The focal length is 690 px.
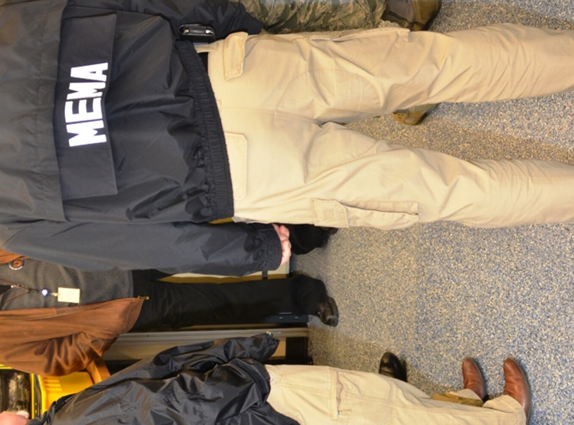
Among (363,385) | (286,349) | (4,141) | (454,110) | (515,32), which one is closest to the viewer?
(4,141)

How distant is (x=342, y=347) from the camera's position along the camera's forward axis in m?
3.28

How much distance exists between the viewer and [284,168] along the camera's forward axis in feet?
5.19

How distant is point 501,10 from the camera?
2.36m

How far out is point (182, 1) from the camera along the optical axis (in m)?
1.61

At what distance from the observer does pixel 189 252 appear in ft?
5.32

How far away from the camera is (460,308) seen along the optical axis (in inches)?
102

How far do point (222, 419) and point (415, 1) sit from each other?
1698mm

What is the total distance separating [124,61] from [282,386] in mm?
1056

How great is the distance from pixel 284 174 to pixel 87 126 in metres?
0.45

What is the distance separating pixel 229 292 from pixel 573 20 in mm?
1896

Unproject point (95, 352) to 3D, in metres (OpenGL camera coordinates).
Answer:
(-0.80, -0.59, -2.83)

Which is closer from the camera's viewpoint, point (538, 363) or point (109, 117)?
point (109, 117)

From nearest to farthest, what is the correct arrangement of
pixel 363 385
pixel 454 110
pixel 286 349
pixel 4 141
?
pixel 4 141
pixel 363 385
pixel 454 110
pixel 286 349

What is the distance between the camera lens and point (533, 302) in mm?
2224

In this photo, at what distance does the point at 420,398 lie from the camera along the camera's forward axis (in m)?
2.18

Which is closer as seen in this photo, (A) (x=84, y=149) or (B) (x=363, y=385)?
(A) (x=84, y=149)

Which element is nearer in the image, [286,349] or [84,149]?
[84,149]

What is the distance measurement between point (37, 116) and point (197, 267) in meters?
0.52

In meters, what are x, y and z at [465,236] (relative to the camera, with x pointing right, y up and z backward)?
(0.66, -0.09, -2.59)

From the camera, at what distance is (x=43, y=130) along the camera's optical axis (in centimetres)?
140

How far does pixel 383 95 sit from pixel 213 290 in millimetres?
1789

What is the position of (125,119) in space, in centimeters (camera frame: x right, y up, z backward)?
(-36, 21, -150)
